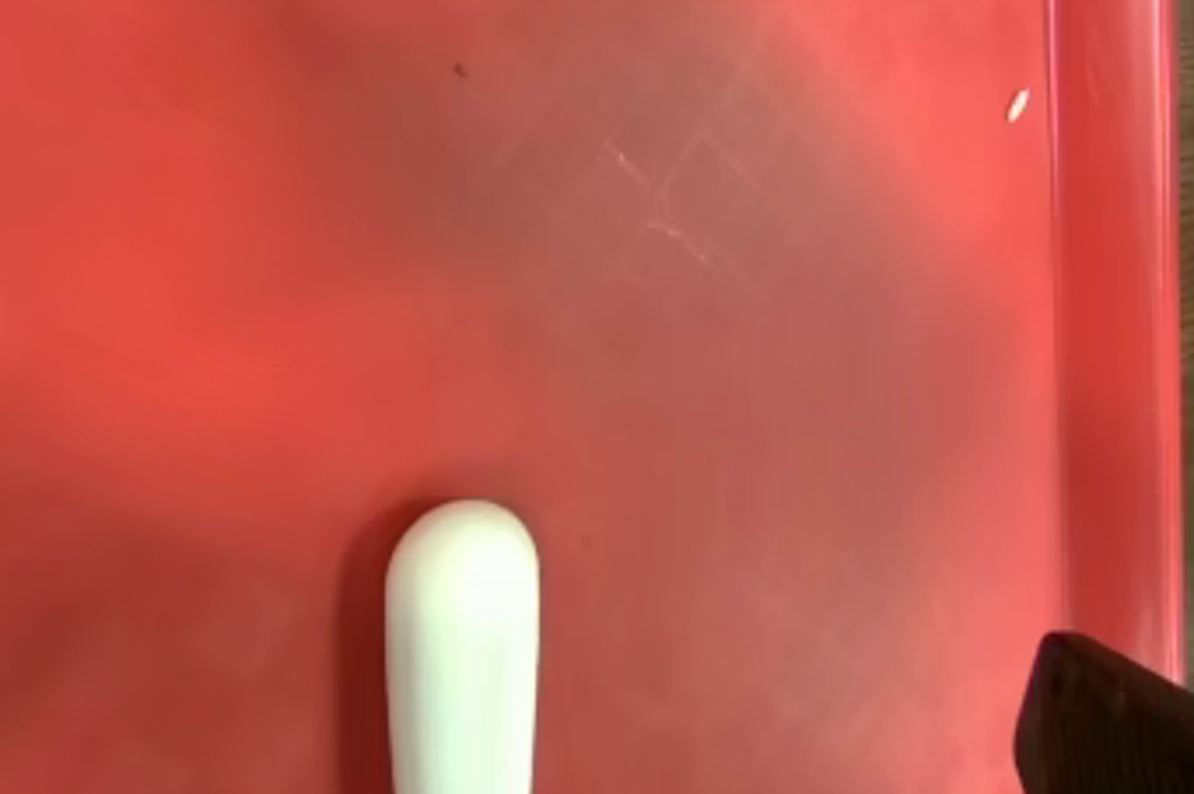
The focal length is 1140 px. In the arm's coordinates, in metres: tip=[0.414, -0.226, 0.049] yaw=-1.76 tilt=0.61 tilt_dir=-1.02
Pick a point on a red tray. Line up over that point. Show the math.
Red tray: at (166, 113)
Where the gripper would land: (271, 528)
Gap right in the picture ≈ -0.013 m
Gap up in the picture ≈ 0.051 m
Picture right, in the arm's axes = (cos(yaw), sin(yaw)) = (cos(-1.76), sin(-1.76)) = (-0.188, -0.982)
Picture up, in the arm's axes = (-sin(yaw), cos(yaw)) = (0.982, -0.188)
Move = gap right × picture right + gap up × picture up = -0.013 × (-0.188, -0.982) + 0.051 × (0.982, -0.188) = (0.053, 0.003) m
New position = tip + move = (0.414, -0.226) + (0.053, 0.003) = (0.467, -0.223) m
Length of the move = √(0.053² + 0.003²) = 0.053 m
Lined up to begin with (within 0.02 m)? 0.053 ≥ 0.02, so no
